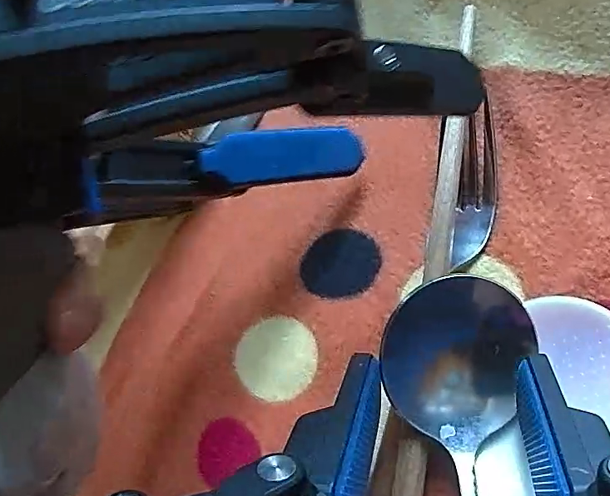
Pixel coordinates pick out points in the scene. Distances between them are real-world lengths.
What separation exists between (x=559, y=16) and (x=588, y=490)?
157 millimetres

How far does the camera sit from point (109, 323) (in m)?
0.270

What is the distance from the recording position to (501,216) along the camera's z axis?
148mm

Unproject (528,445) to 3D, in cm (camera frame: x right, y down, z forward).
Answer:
(4.4, 4.1, 9.2)

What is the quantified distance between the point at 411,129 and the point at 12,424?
0.542 feet

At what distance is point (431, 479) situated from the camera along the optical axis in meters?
0.121

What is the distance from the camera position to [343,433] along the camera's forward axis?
9.1cm

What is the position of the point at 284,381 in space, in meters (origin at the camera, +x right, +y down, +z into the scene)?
(-0.008, 0.045, 0.173)

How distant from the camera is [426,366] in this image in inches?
4.56

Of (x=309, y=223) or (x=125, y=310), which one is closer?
(x=309, y=223)

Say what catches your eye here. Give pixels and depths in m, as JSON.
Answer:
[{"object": "white plastic spoon", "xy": [588, 358], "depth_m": 0.104}, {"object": "chopsticks", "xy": [409, 491], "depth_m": 0.117}, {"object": "fork", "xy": [476, 200], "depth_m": 0.155}, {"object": "metal spoon", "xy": [459, 358], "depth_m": 0.114}]

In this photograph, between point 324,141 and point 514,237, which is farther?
point 324,141

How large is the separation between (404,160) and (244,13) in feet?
0.410

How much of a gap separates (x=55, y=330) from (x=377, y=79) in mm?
87

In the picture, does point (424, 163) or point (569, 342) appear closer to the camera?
point (569, 342)

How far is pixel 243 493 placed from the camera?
0.075 m

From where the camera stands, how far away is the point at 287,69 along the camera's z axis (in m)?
0.101

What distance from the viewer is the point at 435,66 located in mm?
120
